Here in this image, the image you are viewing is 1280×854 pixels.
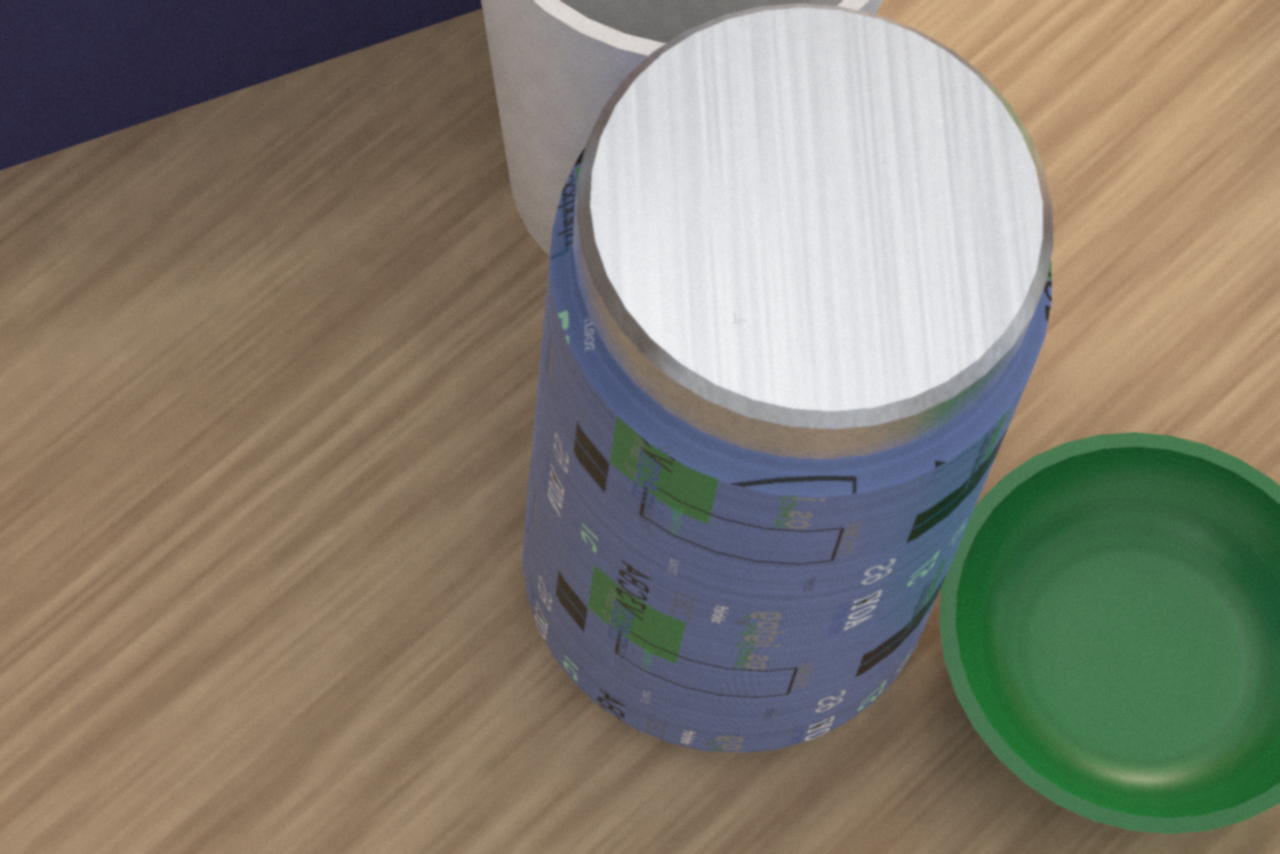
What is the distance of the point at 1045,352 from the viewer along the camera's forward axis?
2.105 ft

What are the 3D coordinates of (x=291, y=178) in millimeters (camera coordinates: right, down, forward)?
(-70, -50, 646)

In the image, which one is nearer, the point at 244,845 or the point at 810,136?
the point at 810,136

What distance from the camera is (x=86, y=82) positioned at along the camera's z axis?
2.055ft

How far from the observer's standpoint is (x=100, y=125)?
643 mm

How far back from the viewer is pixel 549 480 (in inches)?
21.47

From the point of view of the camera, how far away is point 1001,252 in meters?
0.482

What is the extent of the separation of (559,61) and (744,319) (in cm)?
9.5

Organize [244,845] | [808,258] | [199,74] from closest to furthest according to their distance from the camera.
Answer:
[808,258], [244,845], [199,74]

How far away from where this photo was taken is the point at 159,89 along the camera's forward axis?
640mm

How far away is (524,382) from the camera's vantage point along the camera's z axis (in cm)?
63.1

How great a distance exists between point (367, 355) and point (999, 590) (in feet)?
0.428

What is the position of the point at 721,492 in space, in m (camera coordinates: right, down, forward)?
(0.012, 0.010, 0.490)

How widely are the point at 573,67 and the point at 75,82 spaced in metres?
0.123

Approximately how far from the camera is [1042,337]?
0.499 meters

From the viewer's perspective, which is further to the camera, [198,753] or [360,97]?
[360,97]

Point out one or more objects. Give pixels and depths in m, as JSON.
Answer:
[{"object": "bowl", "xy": [1125, 631], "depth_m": 0.614}]

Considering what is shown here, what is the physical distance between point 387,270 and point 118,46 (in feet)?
0.223
